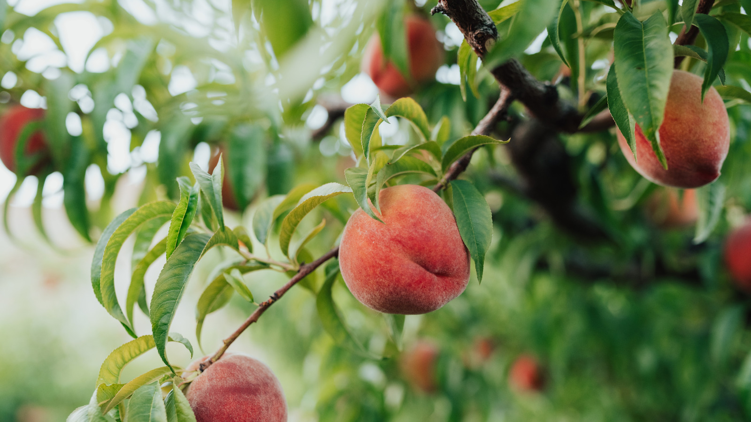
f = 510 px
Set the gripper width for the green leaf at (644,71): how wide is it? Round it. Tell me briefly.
Best guess: 3cm.
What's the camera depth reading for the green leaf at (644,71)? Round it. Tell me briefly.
Close to 31cm.
